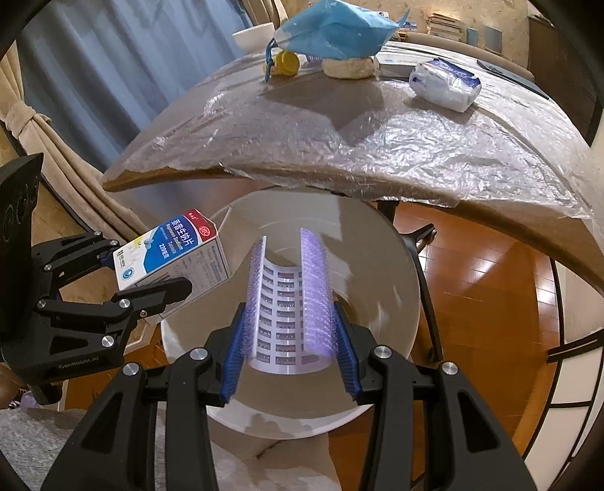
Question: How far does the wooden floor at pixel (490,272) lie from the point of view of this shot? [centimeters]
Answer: Roughly 77.8 centimeters.

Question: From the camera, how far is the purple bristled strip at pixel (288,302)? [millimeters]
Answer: Roughly 106 millimeters.

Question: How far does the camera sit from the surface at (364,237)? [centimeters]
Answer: Roughly 23.0 centimeters.

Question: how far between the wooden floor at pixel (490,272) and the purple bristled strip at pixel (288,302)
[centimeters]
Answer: Roughly 114.2 centimeters.

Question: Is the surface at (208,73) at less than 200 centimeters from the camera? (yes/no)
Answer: Yes.

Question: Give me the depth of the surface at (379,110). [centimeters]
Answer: Roughly 14.4 centimeters.

